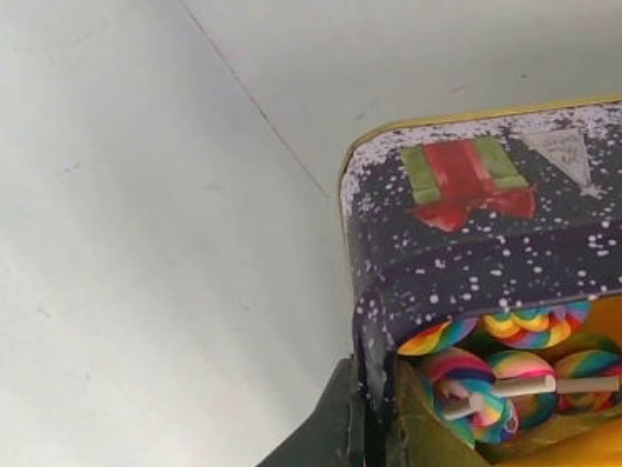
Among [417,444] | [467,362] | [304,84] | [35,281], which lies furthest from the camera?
[35,281]

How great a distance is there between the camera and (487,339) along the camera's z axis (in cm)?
16.9

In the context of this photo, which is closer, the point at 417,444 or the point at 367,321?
the point at 417,444

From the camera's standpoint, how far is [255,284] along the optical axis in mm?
242

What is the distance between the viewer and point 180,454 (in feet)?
0.939

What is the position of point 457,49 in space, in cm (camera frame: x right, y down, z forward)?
(4.4, -5.5, 19.7)

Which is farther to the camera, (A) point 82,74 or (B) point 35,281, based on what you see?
(B) point 35,281

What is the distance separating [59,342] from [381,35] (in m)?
0.168

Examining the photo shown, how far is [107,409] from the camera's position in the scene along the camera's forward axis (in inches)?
10.88

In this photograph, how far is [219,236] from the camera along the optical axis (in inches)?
9.21

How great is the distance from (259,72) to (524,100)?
8.2 centimetres

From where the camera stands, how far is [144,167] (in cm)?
22.4

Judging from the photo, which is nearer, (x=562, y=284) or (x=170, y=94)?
(x=562, y=284)

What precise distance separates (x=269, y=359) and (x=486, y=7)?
0.490 ft

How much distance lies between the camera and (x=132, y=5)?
7.91 inches

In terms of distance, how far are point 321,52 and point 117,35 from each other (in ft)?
0.198

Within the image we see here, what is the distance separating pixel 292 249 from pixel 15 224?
95 mm

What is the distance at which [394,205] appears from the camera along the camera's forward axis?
0.124 meters

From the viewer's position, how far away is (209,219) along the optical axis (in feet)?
0.758

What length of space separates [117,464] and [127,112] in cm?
16.3

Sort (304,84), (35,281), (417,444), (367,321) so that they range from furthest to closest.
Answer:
(35,281)
(304,84)
(367,321)
(417,444)

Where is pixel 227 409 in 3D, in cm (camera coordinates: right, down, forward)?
(-3.4, 7.3, 27.1)

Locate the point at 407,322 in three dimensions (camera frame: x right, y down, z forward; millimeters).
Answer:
(16, 15, 106)
